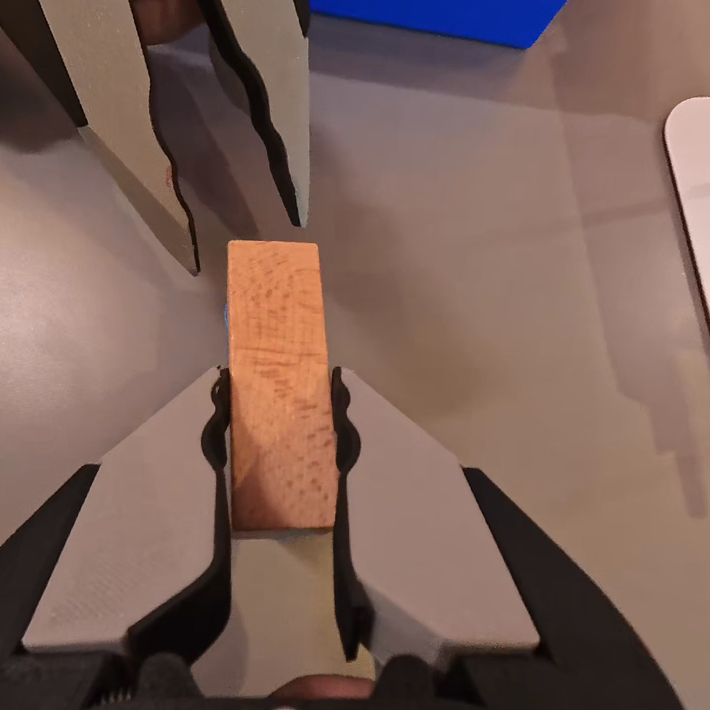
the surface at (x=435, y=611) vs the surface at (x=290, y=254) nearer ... The surface at (x=435, y=611)
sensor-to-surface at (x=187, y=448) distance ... 9.2 centimeters
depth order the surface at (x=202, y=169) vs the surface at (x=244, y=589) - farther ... The surface at (x=202, y=169)
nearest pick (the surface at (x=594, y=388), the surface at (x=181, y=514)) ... The surface at (x=181, y=514)
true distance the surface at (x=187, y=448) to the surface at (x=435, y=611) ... 5.7 centimeters
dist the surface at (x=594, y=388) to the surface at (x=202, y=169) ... 24.4 centimeters
